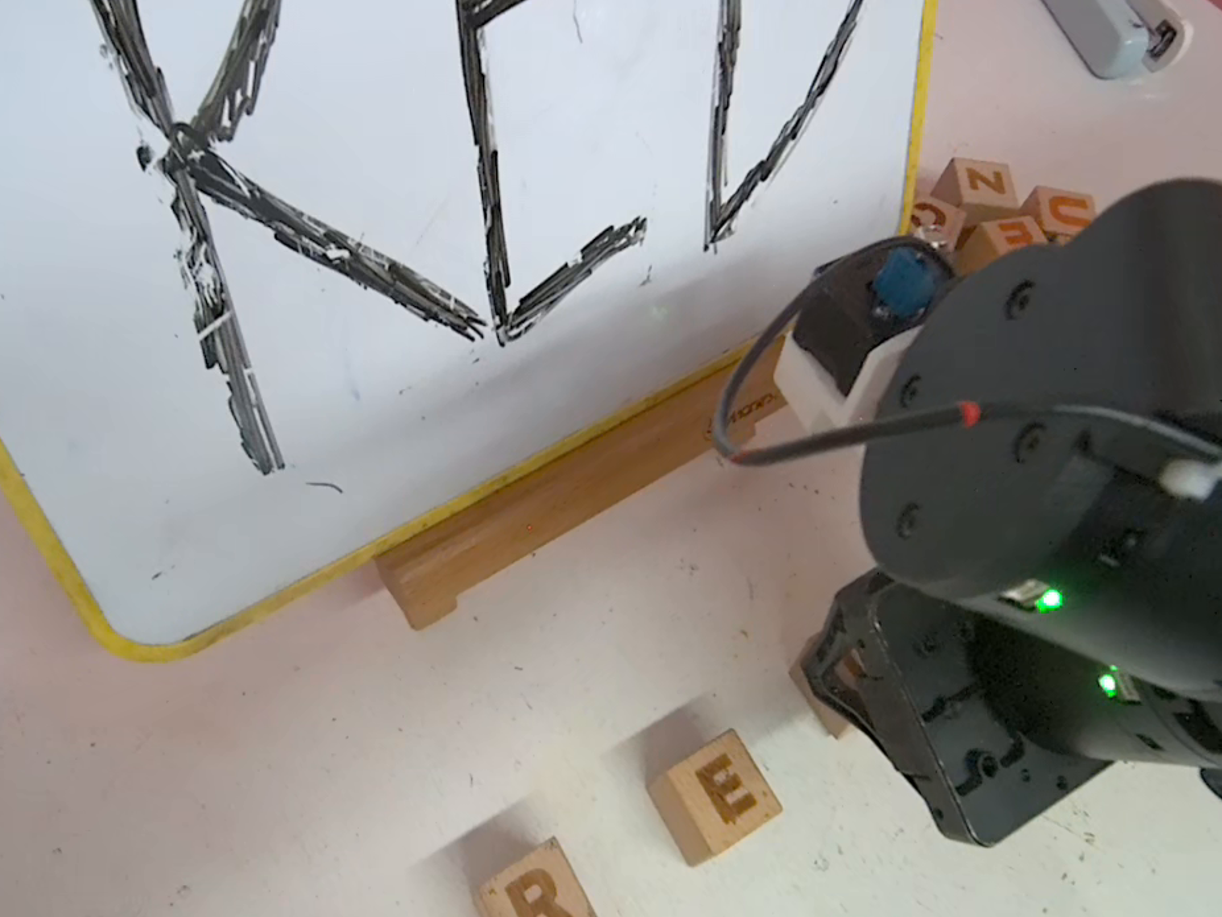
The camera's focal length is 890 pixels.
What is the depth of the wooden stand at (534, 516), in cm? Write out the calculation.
Physical size ~ 14.0 cm
Opposite edges: (393, 597), (710, 417)
Size in the image = sqrt((710 - 393)**2 + (597 - 417)**2) = 365 px
Depth = focal length * physical size / size in the image = 890 * 14.0 / 365 = 34.1 cm
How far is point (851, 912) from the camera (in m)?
0.32
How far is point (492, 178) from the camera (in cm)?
26.8
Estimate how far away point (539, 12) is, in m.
0.25
